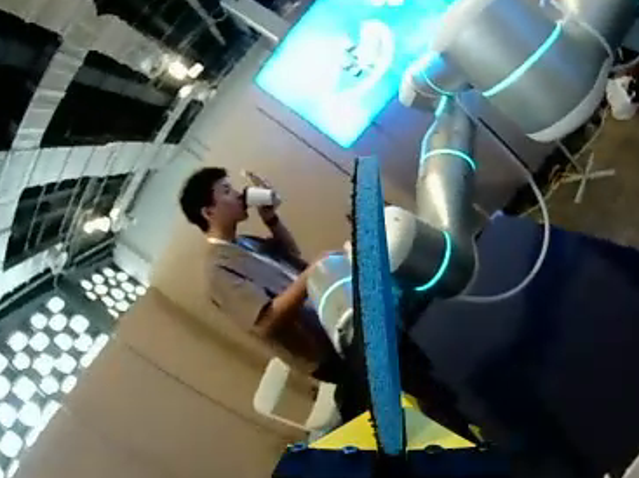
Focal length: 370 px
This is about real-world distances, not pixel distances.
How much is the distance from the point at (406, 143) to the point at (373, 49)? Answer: 0.66 m
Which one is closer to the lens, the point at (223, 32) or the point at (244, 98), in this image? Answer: the point at (244, 98)
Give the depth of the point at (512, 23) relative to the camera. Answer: 0.26 m
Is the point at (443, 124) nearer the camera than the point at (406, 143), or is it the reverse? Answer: the point at (443, 124)
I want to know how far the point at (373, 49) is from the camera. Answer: 1.67 m
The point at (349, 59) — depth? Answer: 1.71 m
